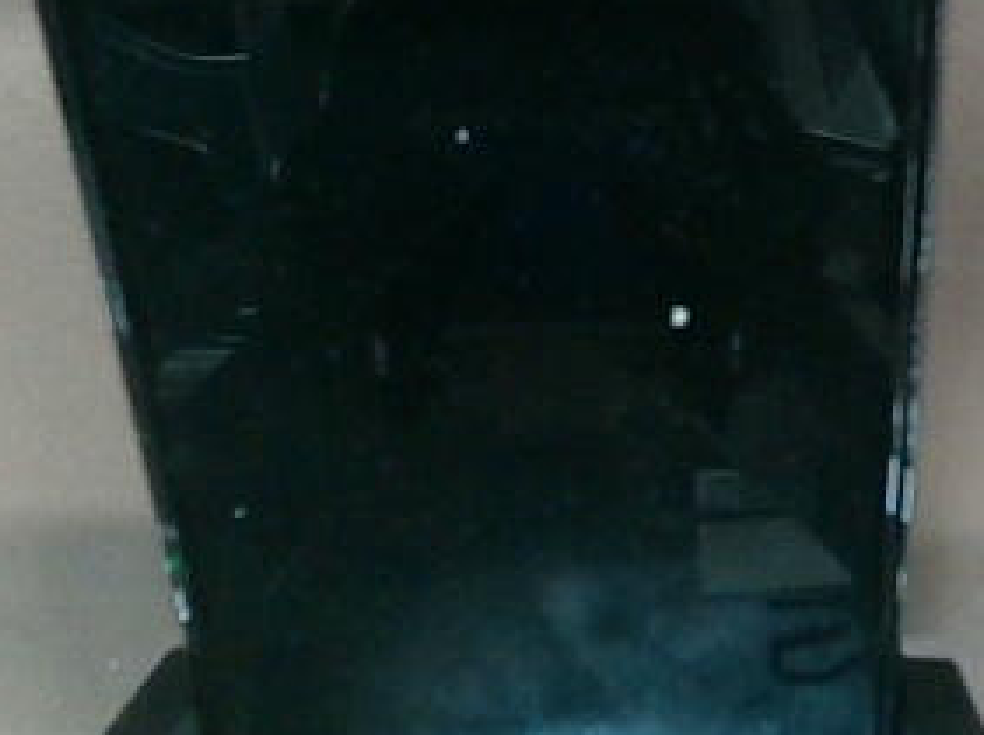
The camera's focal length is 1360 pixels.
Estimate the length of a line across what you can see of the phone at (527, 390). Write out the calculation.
Actual size ≈ 6.8 cm
Endpoints: (131, 390), (915, 390)
Size in pixels = 915 − 131 = 784 px
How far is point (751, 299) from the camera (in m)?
0.115
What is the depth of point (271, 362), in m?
0.116
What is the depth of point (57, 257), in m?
0.137
